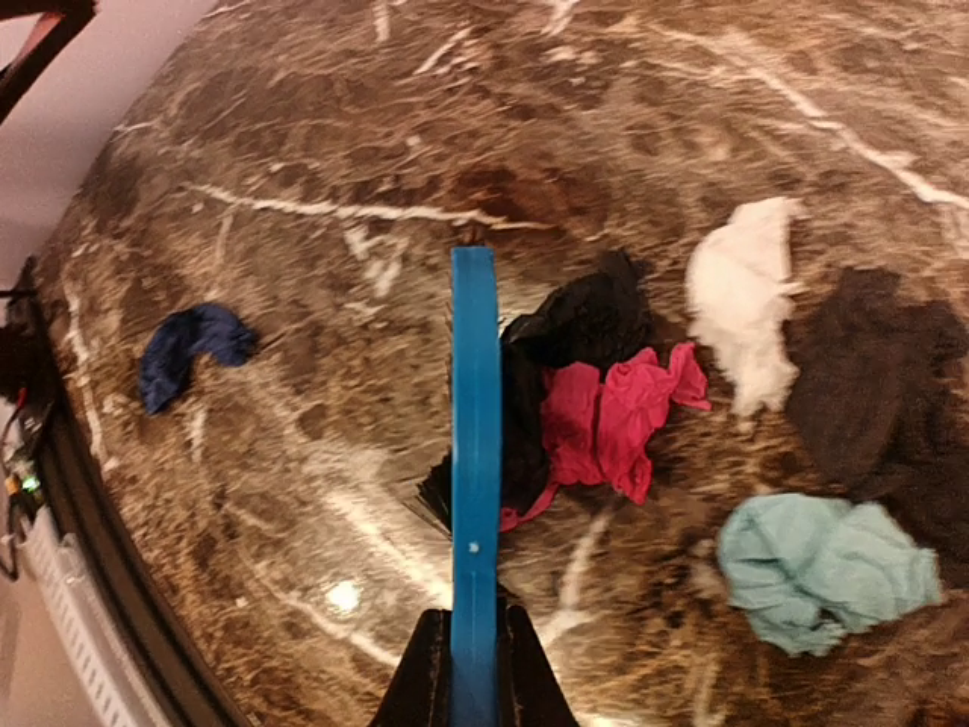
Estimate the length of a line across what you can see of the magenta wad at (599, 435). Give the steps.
Real span ≈ 3.6 cm
Endpoints: (585, 364), (610, 485)
Span in pixels = sqrt((610 - 585)^2 + (485 - 364)^2) = 124 px
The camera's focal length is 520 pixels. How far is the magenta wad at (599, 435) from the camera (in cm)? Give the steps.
Depth = focal length * real span / span in pixels = 520 * 3.6 / 124 = 15.1 cm
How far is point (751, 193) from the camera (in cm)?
16.0
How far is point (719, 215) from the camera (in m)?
0.162
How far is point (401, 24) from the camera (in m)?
0.269
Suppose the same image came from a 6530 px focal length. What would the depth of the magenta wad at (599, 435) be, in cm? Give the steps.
Depth = focal length * real span / span in pixels = 6530 * 3.6 / 124 = 189.6 cm
